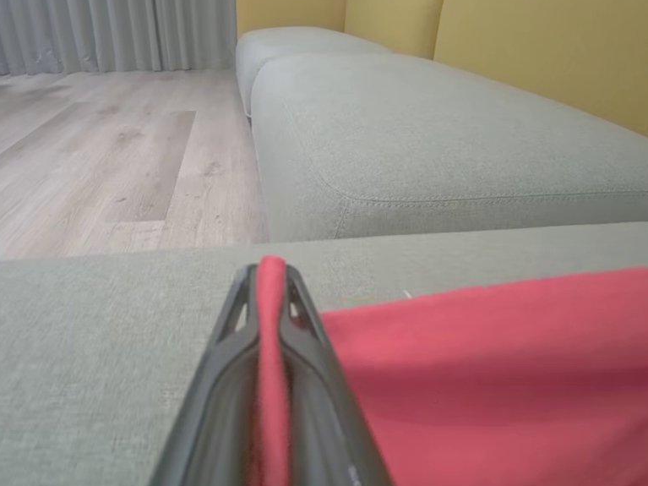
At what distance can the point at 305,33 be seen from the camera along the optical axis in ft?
6.31

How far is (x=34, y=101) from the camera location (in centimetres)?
216.9

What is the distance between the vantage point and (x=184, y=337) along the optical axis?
0.20 metres

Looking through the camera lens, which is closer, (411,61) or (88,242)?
(88,242)

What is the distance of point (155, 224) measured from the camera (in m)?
1.04

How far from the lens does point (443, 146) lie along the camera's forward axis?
1.774 ft

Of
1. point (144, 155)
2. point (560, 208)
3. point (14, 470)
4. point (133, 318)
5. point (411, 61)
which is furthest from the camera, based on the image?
point (144, 155)

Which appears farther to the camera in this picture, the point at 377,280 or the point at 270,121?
the point at 270,121

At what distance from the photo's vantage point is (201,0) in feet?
9.77

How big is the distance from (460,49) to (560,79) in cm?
46.4

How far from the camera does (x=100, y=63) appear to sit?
3.00 m

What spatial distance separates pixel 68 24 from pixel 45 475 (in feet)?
12.05

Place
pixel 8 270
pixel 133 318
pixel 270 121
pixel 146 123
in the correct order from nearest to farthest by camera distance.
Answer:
pixel 133 318 < pixel 8 270 < pixel 270 121 < pixel 146 123

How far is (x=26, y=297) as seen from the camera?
22.0cm

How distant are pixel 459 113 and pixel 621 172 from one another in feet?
0.72

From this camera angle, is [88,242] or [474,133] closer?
[474,133]

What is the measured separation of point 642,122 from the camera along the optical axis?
73.4 centimetres

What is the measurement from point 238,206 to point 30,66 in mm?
2959

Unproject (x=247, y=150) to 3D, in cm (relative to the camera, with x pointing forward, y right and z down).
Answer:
(155.6, -28.9, -35.1)

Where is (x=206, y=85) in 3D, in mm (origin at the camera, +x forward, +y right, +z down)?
(2638, -766, -1033)

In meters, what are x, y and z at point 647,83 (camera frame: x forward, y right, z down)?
(0.721, 0.520, -0.258)

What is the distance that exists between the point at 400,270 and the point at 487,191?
0.27 metres

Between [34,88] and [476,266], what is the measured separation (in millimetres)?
3124
